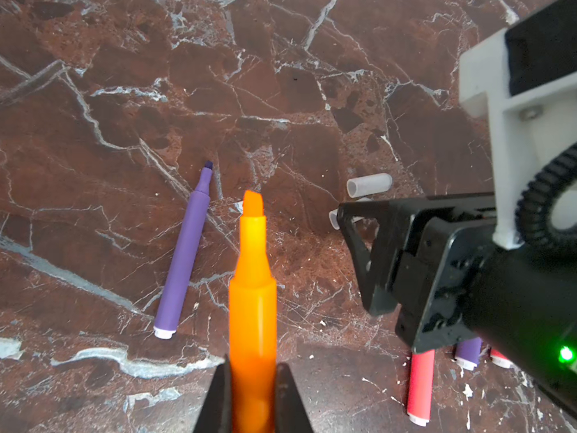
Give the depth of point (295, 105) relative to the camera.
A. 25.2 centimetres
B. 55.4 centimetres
A
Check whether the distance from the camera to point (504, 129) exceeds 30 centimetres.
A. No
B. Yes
A
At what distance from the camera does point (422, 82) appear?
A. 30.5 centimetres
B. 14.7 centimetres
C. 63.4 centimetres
A
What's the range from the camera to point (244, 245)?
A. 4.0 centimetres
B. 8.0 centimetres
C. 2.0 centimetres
B
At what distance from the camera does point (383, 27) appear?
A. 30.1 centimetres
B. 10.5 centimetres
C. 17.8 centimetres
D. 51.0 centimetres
A
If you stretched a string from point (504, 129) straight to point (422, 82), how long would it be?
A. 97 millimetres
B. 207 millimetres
B
